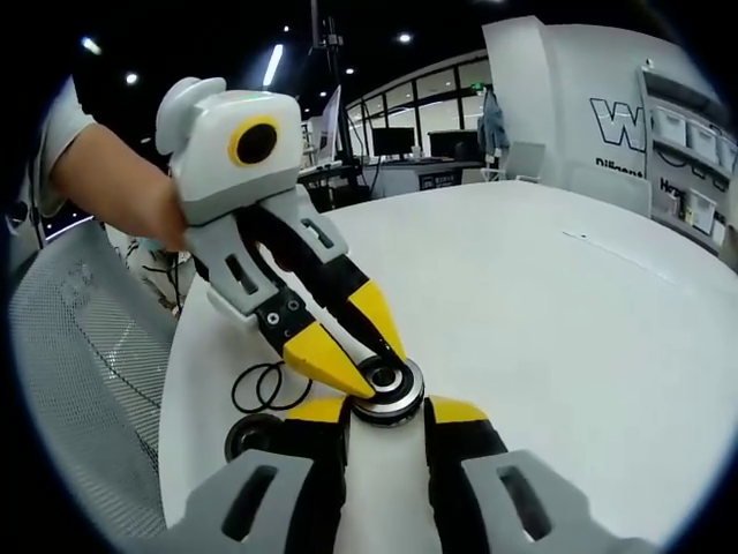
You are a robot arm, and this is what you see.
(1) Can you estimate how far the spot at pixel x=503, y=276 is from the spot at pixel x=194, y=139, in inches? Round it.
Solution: Roughly 11 inches in a straight line.
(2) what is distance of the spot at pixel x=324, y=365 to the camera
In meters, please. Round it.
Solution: It's 0.11 meters away.
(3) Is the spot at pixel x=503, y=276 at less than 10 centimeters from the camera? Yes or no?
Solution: No
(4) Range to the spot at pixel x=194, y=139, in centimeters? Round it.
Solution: Looks like 7 centimeters.
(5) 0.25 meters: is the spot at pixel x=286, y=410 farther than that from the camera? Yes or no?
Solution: No
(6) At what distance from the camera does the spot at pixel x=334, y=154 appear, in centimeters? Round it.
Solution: About 63 centimeters.
